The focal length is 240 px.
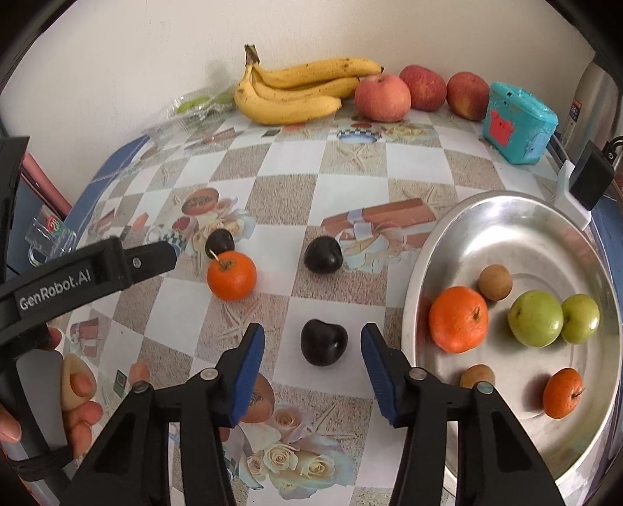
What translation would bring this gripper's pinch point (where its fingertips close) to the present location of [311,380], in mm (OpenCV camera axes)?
(0, 35, 10)

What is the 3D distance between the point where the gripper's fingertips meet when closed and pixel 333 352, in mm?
16

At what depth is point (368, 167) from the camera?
0.213m

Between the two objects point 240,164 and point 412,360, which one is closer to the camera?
point 412,360

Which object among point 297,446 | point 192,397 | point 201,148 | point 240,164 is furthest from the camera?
point 201,148

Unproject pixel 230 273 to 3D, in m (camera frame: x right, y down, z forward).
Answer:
(-0.053, 0.004, 0.154)

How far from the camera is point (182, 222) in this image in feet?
0.761

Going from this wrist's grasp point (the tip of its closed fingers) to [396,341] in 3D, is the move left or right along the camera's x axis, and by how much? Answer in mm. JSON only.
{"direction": "right", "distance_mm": 54}

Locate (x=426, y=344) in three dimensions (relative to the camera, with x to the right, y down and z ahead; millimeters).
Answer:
(68, 44, 123)

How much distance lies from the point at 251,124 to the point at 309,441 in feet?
1.283

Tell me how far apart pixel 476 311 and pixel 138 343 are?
0.264 meters

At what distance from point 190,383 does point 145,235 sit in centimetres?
24.9

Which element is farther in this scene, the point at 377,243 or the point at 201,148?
the point at 201,148

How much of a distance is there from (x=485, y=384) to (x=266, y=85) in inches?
16.54

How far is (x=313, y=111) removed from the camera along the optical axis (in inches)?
10.09

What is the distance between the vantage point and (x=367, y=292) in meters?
0.160

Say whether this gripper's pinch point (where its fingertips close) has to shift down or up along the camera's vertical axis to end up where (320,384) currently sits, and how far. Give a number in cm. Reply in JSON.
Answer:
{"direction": "down", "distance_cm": 3.7}

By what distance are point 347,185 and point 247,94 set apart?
230 millimetres

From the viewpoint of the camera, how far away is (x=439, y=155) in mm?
209

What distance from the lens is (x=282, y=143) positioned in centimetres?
25.6

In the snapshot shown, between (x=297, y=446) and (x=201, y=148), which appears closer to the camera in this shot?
(x=297, y=446)

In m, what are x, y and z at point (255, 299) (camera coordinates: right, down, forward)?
(-0.041, 0.023, 0.174)

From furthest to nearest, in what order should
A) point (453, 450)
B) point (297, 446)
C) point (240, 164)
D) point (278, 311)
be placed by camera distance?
point (240, 164), point (278, 311), point (297, 446), point (453, 450)

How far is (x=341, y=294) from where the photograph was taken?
0.535 ft

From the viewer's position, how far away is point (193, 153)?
0.298 meters

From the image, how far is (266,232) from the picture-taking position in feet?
0.657

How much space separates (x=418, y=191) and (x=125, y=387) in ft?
1.072
